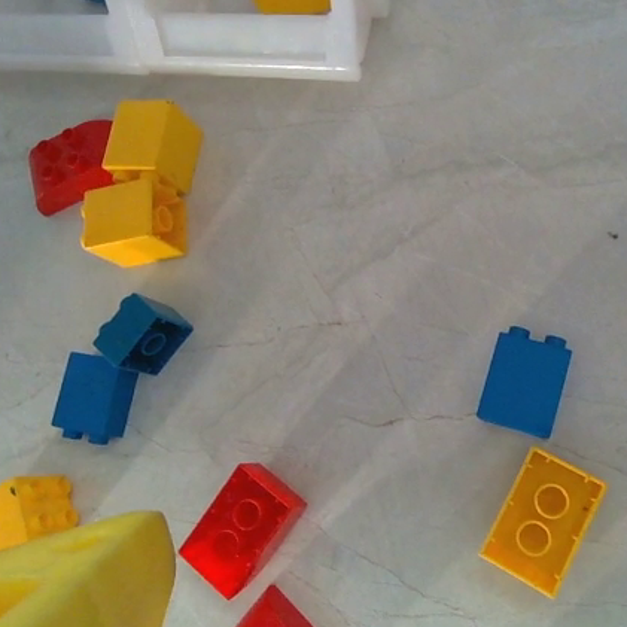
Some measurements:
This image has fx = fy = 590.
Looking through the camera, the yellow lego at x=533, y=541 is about 22.6 cm away.
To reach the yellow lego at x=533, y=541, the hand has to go right.
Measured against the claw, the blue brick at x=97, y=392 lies left.
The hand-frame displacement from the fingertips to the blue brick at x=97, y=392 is 15.2 cm to the left, 8.7 cm down and 17.4 cm forward.
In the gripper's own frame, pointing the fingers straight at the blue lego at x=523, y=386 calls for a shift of 5.0 cm to the right and 6.1 cm down.
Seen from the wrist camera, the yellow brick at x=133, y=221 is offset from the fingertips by 13.4 cm to the left.
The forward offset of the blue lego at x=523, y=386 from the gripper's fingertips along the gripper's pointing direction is 14.1 cm.
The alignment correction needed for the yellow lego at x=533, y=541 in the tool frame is 5.0 cm to the right and 10.4 cm down.
